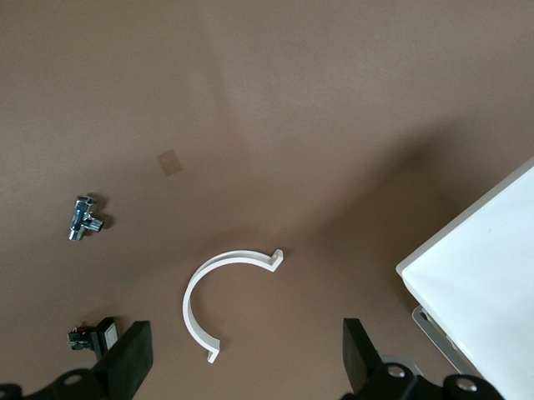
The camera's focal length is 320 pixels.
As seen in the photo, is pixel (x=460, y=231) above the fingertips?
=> yes
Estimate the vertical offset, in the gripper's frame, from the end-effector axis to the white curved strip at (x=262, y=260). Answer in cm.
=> down 4.2 centimeters
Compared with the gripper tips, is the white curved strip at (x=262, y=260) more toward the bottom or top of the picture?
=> top
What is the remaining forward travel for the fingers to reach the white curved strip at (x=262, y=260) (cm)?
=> roughly 28.3 centimeters
